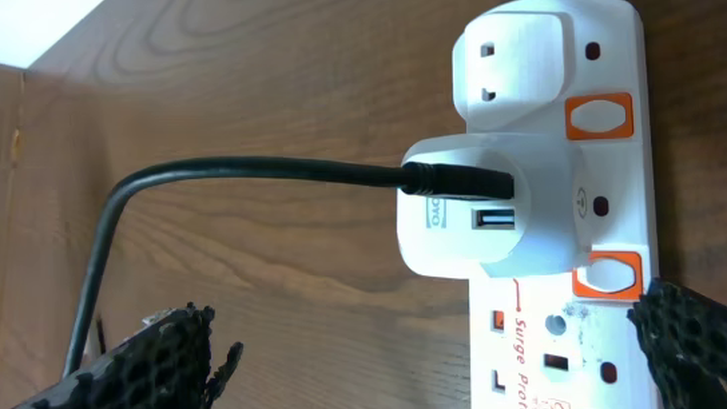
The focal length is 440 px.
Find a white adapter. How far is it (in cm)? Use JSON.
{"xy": [549, 249], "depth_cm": 12.7}
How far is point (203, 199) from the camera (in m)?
0.375
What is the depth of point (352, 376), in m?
0.247
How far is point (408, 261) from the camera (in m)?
0.160
